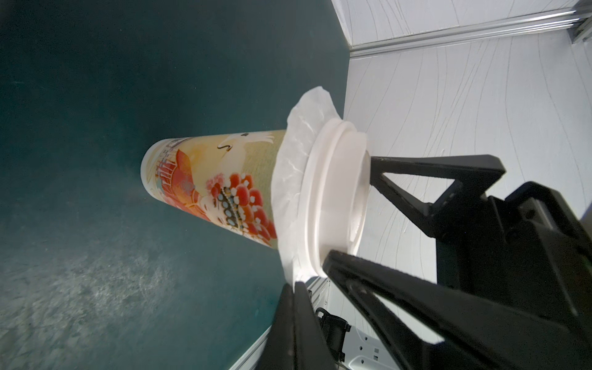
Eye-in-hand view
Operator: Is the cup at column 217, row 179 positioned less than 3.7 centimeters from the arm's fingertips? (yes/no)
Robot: No
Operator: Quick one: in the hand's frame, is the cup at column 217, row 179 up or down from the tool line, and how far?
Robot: Up 0.034 meters
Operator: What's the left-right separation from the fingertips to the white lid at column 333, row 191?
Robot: Right 0.018 meters
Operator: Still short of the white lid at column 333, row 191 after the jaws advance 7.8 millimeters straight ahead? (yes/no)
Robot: Yes
